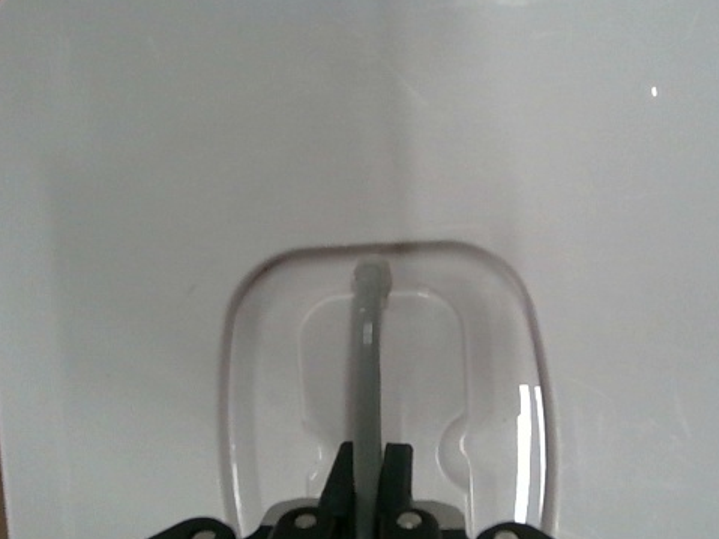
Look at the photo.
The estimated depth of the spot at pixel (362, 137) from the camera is 0.165 m.
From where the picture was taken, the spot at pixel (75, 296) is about 0.175 m away.
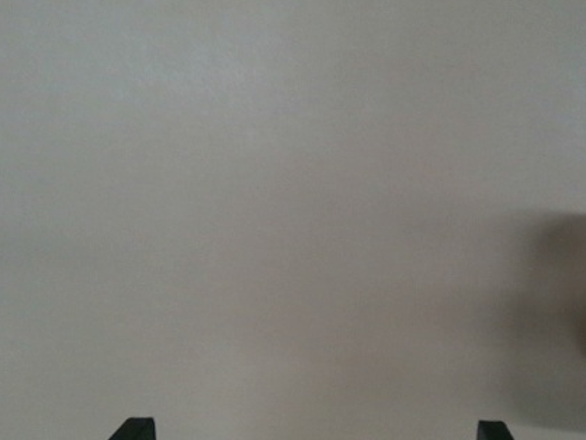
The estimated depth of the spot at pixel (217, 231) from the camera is 0.627 m.
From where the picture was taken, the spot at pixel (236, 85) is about 0.599 m away.
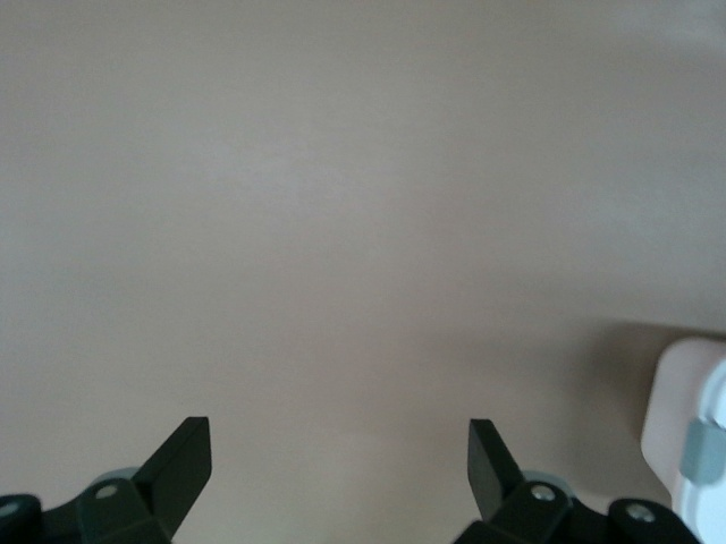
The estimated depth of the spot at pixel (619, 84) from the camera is 0.565 m.
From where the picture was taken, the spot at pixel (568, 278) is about 0.601 m away.
